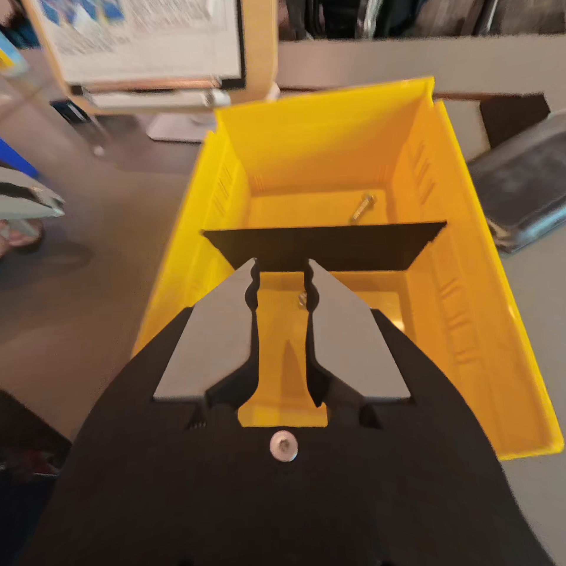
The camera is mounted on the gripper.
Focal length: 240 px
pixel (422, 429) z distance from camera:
57 millimetres
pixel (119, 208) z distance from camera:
371 millimetres
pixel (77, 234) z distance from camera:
363 millimetres
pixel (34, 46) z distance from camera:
2931 millimetres
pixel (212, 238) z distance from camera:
217 millimetres
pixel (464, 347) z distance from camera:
152 millimetres
